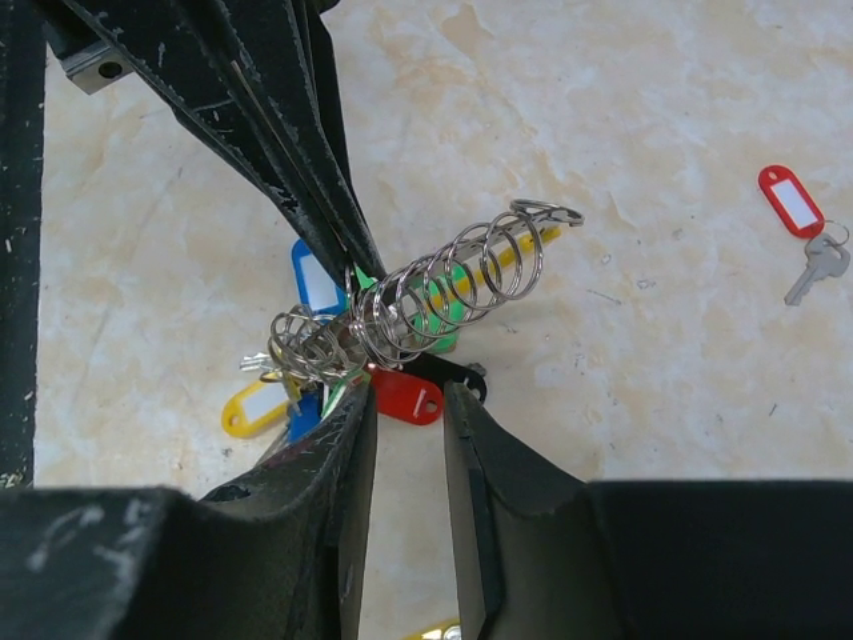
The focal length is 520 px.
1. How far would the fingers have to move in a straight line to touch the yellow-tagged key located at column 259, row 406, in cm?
12.2
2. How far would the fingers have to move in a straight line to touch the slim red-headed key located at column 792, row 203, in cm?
28.0
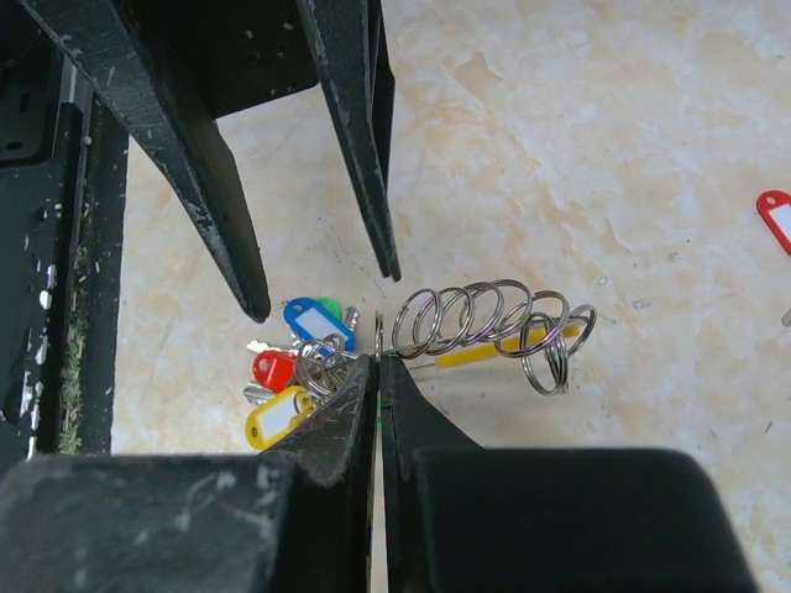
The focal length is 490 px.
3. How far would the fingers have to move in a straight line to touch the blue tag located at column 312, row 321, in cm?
13.5
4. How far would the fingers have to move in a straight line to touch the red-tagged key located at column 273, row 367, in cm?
13.5
